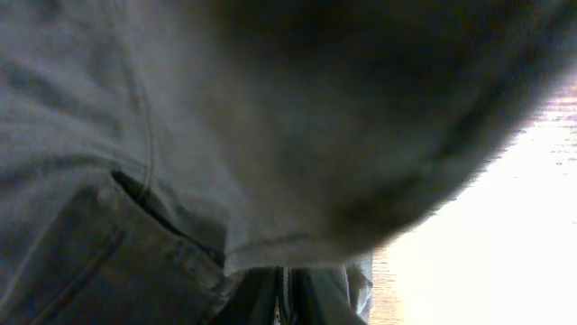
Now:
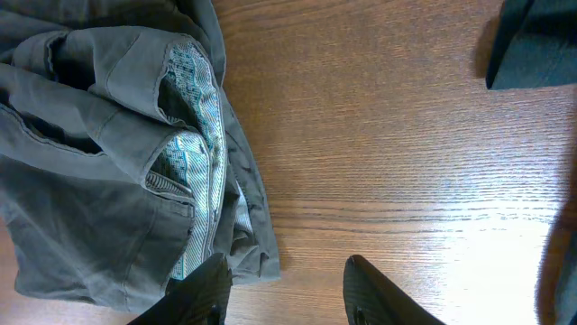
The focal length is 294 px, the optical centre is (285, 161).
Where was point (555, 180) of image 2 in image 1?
out of view
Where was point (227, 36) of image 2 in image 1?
out of view
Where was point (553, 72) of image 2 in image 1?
out of view
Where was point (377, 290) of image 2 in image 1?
on the gripper
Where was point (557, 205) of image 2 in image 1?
out of view
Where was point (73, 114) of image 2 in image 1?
out of view
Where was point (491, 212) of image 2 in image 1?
out of view
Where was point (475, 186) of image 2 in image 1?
out of view
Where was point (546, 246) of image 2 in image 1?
out of view
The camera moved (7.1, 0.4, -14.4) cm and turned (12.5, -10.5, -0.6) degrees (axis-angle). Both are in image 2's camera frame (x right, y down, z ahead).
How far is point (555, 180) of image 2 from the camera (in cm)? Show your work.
Same point in image 1: out of view, so can't triangulate
Depth ≈ 19.6 cm
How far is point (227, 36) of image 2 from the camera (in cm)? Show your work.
Same point in image 1: out of view, so can't triangulate
Depth ≈ 21.8 cm
